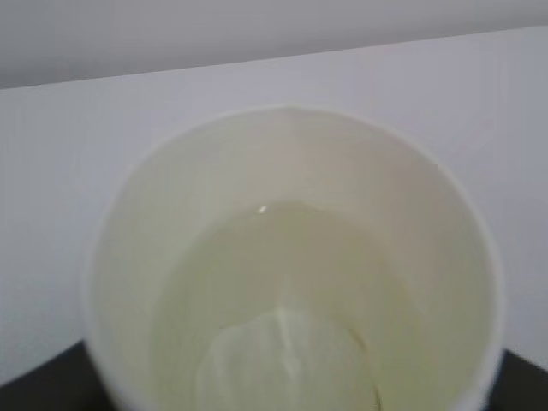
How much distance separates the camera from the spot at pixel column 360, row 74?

31.5 cm

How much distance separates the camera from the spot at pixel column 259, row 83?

30.6 cm

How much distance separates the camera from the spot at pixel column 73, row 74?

33.4 cm

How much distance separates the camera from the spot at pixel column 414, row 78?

30.9 cm

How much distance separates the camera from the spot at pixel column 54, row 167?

22.6 cm

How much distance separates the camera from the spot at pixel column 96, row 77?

33.9 cm

